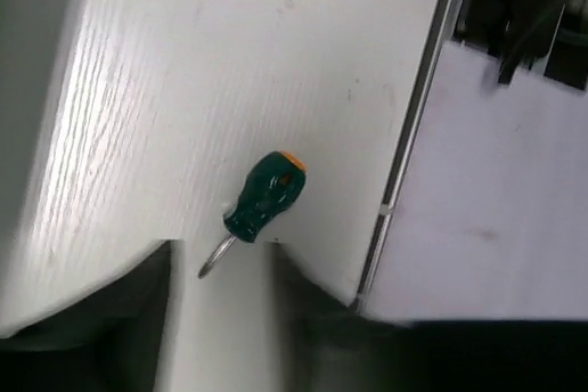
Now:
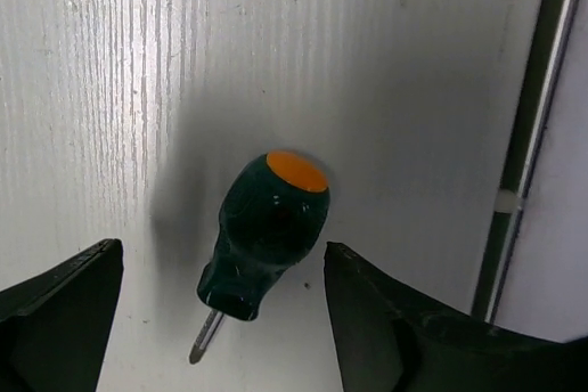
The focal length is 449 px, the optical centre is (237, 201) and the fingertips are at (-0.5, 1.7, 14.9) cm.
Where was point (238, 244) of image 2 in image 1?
[260, 190]
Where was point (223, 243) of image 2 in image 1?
[249, 190]
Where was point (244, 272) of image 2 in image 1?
[259, 208]
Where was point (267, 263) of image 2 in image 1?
[273, 203]
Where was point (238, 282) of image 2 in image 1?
[253, 213]
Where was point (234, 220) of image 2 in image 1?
[259, 177]
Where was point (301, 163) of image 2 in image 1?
[294, 158]
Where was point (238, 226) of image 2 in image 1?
[261, 180]
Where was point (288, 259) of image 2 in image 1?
[283, 204]
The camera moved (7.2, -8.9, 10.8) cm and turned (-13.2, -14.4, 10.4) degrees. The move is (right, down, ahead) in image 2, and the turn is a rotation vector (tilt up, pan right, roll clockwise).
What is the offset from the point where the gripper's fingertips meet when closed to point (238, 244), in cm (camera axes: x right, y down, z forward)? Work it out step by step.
Same point in image 1: (260, 190)
Lens distortion: small
Without the rotation = (260, 190) rotated by (13.2, 14.4, -10.4) degrees = (367, 66)
Disparity in y = 66 − 244 = -178 px
Pixels from centre = 66 − 201 = -135 px
Depth = (focal length × move down − pixels from centre × move ahead) / disparity = (449 × (-8.9) − (-135) × 10.8) / (-178) = (-3996.1 − (-1458)) / (-178) = -2538.1 / (-178) = 14.3 cm
Right of the camera = (x − centre x) × depth / focal length = (238 − 237) × 14.3 / 449 = 0.0 cm
Down from the camera = (y − centre y) × depth / focal length = (244 − 201) × 14.3 / 449 = 1.4 cm
Offset = (right, down, depth) − fingertips = (0.0, 1.4, 14.3) − (-0.5, 1.7, 14.9) = (0.5, -0.3, -0.6) cm
Between the fingers? yes
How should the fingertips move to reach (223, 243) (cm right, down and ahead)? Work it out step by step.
Same point in image 1: (249, 190)
Lens distortion: small
Without the rotation = (249, 190) rotated by (13.2, 14.4, -10.4) degrees = (355, 68)
Disparity in y = 68 − 243 = -175 px
Pixels from centre = 68 − 201 = -133 px
Depth = (focal length × move down − pixels from centre × move ahead) / disparity = (449 × (-8.9) − (-133) × 10.8) / (-175) = (-3996.1 − (-1436.4)) / (-175) = -2559.7 / (-175) = 14.6 cm
Right of the camera = (x − centre x) × depth / focal length = (223 − 237) × 14.6 / 449 = -0.5 cm
Down from the camera = (y − centre y) × depth / focal length = (243 − 201) × 14.6 / 449 = 1.4 cm
Offset = (right, down, depth) − fingertips = (-0.5, 1.4, 14.6) − (-0.5, 1.7, 14.9) = (0.0, -0.3, -0.3) cm
Between the fingers? yes
